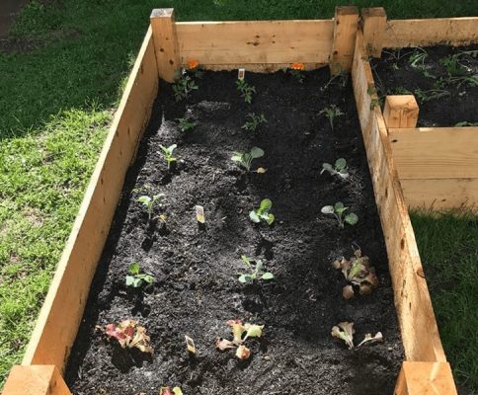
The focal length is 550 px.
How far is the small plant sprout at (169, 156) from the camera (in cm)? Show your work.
Edges: (168, 146), (168, 169)
Physical span ~ 12.8 cm
Span in pixels = 169 - 146 = 23 px
Depth = focal length * physical span / span in pixels = 550 * 12.8 / 23 = 306.1 cm
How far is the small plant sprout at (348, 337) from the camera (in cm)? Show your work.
Edges: (334, 325), (379, 341)
Physical span ~ 18.8 cm
Span in pixels = sqrt((379 - 334)**2 + (341 - 325)**2) = 48 px
Depth = focal length * physical span / span in pixels = 550 * 18.8 / 48 = 215.4 cm
